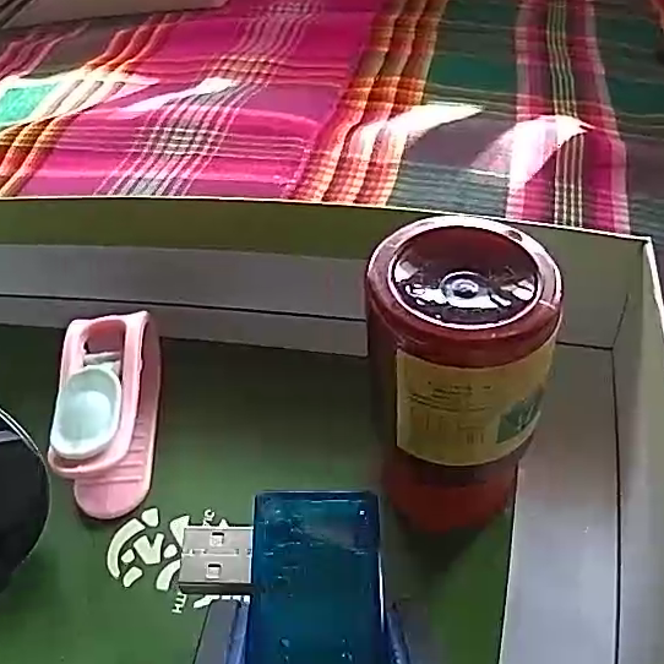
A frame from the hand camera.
| width across the red canister at pixel (466,300) | 2.8cm |
| estimated depth of the red canister at pixel (466,300) | 11.1cm |
